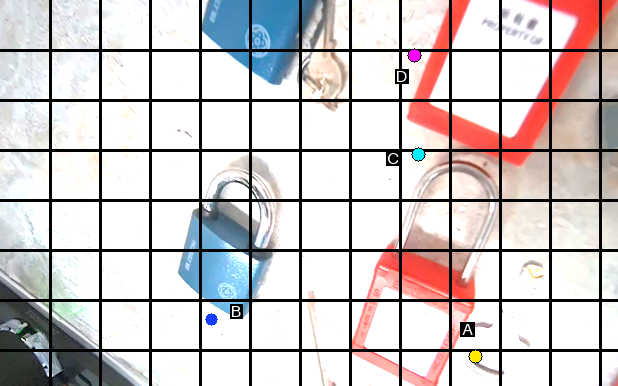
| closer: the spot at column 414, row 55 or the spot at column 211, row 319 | the spot at column 414, row 55 |
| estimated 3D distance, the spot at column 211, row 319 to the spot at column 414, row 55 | 17.4 centimetres |
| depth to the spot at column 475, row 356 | 13.4 centimetres |
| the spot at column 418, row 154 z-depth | 12.9 centimetres |
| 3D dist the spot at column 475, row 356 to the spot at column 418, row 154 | 8.6 centimetres |
